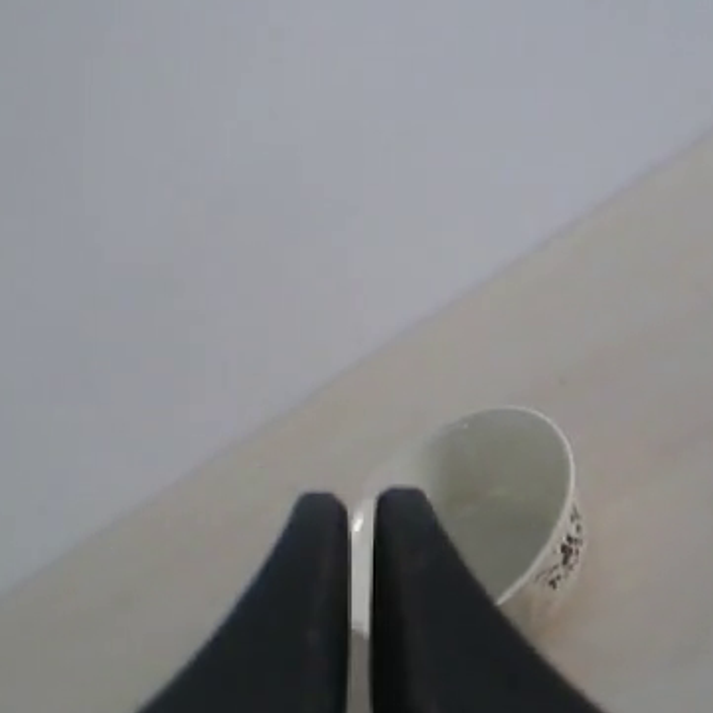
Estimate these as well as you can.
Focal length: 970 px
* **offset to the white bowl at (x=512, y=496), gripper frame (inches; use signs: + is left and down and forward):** [-3.1, 7.3, 12.3]
